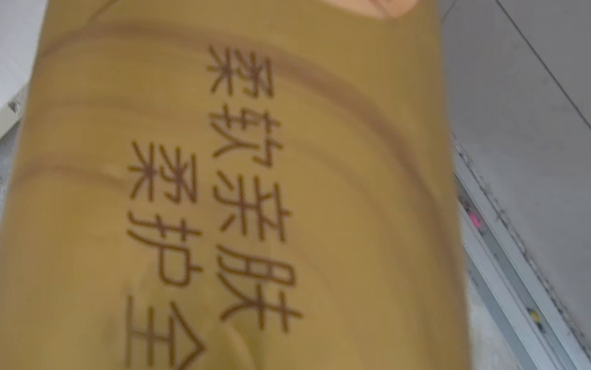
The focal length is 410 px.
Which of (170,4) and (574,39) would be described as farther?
(574,39)

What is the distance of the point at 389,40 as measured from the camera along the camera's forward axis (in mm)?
82

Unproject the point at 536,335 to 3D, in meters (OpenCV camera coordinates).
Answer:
(0.156, 0.096, 0.314)

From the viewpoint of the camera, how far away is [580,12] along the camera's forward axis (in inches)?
9.23

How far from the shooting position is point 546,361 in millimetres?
312

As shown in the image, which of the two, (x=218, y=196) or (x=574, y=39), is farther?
(x=574, y=39)

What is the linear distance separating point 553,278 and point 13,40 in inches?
14.61

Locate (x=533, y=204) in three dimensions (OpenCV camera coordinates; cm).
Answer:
(14.8, 1.4, 31.1)

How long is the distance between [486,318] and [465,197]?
0.327ft

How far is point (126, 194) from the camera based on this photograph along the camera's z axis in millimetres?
58

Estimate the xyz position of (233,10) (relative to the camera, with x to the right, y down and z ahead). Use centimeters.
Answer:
(-1.2, -2.9, 7.7)

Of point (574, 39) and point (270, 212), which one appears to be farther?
point (574, 39)

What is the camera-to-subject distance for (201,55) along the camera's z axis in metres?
0.072

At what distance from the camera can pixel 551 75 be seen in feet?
0.856

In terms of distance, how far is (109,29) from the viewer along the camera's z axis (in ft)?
0.241

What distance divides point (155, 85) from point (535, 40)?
25.0 centimetres

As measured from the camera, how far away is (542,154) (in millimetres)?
289

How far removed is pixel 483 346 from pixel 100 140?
0.264 metres

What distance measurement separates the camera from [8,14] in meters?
0.222
